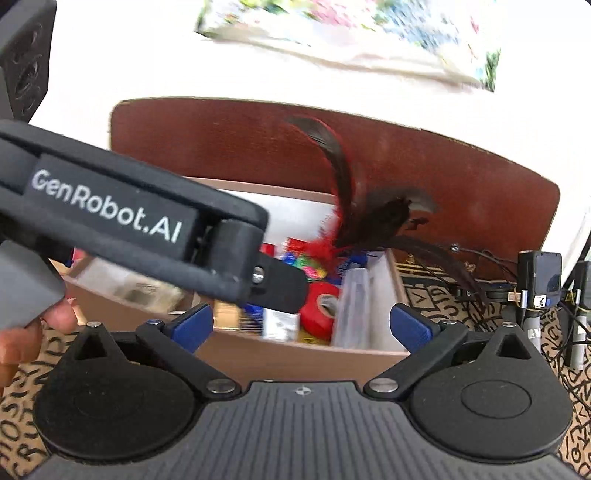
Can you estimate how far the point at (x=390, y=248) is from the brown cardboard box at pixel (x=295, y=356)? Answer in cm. My estimate is 16.8 centimeters.
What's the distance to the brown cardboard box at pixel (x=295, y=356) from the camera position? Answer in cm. The depth is 17.6 centimeters.
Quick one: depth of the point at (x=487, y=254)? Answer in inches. That's 17.7 inches.
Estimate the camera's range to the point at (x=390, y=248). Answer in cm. I'd estimate 29.1 centimeters.
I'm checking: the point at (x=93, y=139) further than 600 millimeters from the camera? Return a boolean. False
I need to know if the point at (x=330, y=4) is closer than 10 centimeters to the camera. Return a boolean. False
